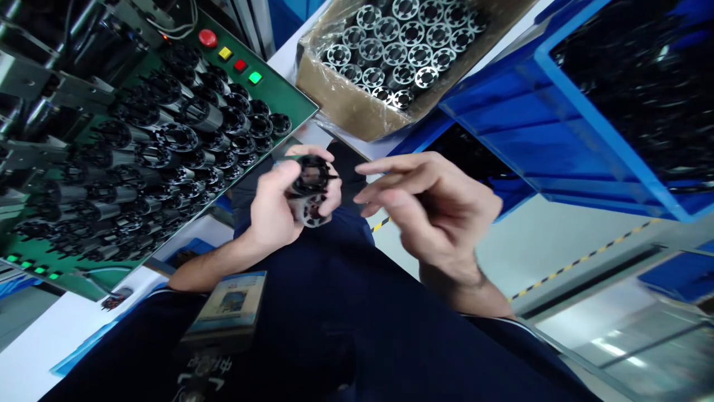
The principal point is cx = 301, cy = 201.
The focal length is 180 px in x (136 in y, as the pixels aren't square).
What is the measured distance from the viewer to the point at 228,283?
0.759ft

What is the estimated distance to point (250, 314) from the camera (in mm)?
178

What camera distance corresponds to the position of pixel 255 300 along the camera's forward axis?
197 mm

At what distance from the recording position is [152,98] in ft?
0.751

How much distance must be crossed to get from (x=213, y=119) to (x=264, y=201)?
0.683 ft

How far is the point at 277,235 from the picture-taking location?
16.3cm

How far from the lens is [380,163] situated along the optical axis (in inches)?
5.70

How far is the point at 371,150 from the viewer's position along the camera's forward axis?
48.8cm

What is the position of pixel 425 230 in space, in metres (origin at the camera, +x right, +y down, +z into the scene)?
(0.086, 0.027, 0.123)

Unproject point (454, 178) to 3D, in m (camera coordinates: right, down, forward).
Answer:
(0.101, -0.020, 0.116)

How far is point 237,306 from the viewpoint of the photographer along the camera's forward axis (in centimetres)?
19.2

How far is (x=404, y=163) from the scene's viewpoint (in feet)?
0.462

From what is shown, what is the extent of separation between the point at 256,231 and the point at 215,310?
13.3cm

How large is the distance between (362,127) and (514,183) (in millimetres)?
431

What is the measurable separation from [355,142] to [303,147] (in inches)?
14.70

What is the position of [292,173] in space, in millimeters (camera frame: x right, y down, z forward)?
(-7, -29, 135)
